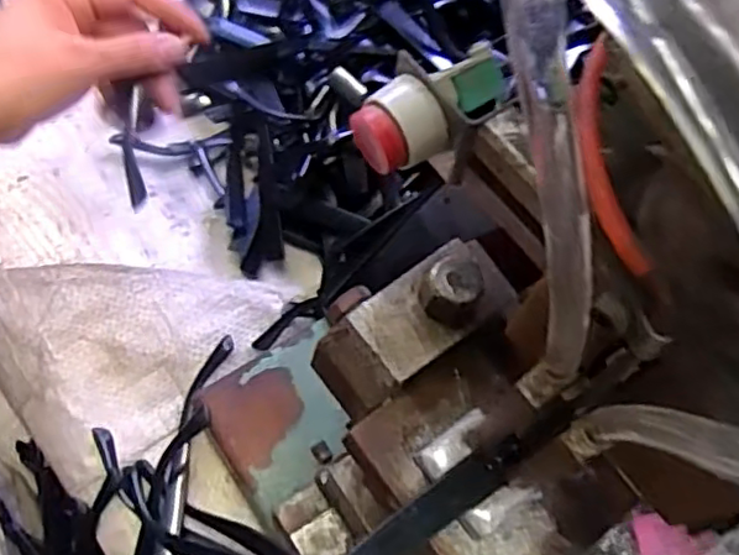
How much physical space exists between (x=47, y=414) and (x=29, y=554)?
0.08 meters

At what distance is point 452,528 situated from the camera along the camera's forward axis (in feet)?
0.81

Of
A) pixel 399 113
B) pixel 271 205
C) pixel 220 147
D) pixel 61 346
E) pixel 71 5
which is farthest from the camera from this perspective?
pixel 220 147

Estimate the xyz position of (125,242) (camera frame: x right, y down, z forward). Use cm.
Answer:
(-17.1, -2.4, 50.5)

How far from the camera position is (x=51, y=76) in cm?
38.2

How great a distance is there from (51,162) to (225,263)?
0.15 m

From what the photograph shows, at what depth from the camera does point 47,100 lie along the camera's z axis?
0.39 m

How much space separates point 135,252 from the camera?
50.2 centimetres

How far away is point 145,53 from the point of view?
1.335 ft

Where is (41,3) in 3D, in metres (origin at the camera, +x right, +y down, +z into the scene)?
(-0.174, -0.146, 0.382)

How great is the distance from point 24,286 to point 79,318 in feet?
0.14

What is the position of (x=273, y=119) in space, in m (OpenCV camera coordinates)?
(-0.066, -0.109, 0.504)

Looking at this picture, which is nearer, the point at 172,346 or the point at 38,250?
the point at 172,346

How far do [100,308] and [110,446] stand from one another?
85mm

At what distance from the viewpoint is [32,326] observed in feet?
1.43

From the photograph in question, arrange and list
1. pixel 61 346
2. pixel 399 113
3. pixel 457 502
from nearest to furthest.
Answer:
pixel 399 113, pixel 457 502, pixel 61 346

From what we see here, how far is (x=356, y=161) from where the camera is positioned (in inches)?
18.84

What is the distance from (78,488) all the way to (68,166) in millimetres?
238

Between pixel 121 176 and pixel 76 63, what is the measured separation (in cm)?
15.7

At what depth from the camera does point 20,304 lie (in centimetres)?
44.3

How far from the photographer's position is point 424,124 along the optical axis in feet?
0.69

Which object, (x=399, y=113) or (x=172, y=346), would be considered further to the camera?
(x=172, y=346)

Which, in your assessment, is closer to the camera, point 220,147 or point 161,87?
point 161,87
